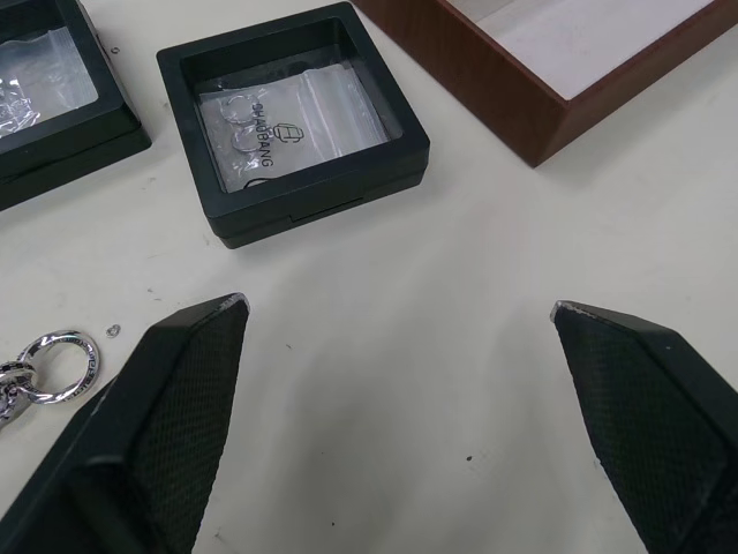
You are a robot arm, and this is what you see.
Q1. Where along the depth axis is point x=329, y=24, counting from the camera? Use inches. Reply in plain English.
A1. Looking through the camera, point x=329, y=24 is about 6.0 in away.

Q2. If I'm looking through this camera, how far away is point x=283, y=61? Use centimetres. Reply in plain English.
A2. From the viewpoint of this photo, point x=283, y=61 is 15.6 cm away.

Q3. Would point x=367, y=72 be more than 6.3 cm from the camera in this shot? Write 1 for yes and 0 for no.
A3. 1

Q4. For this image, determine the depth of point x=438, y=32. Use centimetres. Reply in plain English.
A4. Point x=438, y=32 has a depth from the camera of 15.0 cm.

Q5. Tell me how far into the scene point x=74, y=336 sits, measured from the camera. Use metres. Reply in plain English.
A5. Point x=74, y=336 has a depth from the camera of 0.120 m.

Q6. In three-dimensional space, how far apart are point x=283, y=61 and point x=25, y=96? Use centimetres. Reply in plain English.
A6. Point x=25, y=96 lies at a distance from point x=283, y=61 of about 9.0 cm.

